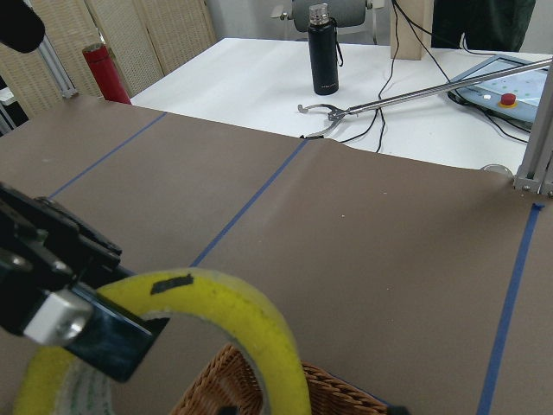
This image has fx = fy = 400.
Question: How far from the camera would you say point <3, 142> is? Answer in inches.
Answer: Approximately 40.9 inches

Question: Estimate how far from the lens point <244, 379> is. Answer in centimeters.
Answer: Approximately 41.4 centimeters

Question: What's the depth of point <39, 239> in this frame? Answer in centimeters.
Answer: Approximately 15.5 centimeters

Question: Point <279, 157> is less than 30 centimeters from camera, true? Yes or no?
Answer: No

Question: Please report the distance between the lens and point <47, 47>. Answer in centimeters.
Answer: Approximately 107.3 centimeters

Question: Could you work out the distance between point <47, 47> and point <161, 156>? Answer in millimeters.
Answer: Approximately 547 millimeters

